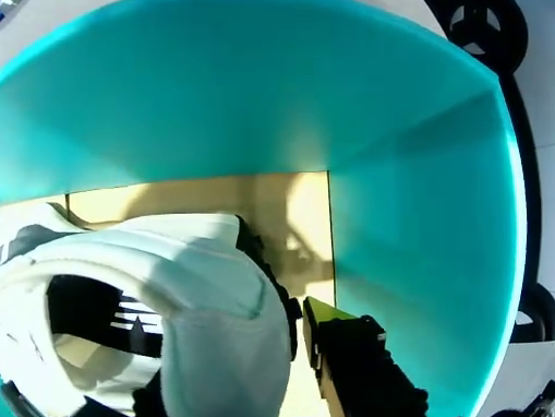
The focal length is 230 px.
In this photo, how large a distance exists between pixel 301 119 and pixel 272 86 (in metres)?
0.02

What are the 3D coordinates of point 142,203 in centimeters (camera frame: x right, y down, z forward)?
(-9.7, -0.4, 14.5)

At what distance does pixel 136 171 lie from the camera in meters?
0.11

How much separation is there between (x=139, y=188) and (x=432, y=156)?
174 mm

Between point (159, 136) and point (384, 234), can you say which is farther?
point (384, 234)

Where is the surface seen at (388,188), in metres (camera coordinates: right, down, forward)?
(0.052, -0.010, 0.099)

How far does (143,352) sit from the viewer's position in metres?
0.09

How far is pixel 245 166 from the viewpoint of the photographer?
5.38 inches

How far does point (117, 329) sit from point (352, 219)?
0.509 feet

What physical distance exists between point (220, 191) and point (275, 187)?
38mm

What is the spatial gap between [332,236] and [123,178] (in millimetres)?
151

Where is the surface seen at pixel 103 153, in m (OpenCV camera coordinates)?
(-0.075, -0.024, 0.076)

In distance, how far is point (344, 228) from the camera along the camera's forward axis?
0.486ft

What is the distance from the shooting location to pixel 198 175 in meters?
0.14

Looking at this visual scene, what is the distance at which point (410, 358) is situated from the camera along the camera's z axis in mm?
78

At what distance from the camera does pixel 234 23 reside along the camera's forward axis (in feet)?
0.09

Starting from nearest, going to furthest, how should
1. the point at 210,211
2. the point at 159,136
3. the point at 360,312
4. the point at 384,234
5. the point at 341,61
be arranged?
1. the point at 341,61
2. the point at 159,136
3. the point at 384,234
4. the point at 360,312
5. the point at 210,211

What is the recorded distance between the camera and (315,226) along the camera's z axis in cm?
16.8

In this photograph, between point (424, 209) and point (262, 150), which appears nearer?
point (424, 209)

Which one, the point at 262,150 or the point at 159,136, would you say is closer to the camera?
the point at 159,136

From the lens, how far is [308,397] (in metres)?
0.16

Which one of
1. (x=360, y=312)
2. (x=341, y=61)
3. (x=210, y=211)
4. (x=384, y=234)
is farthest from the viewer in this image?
(x=210, y=211)

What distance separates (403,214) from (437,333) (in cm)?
5.4
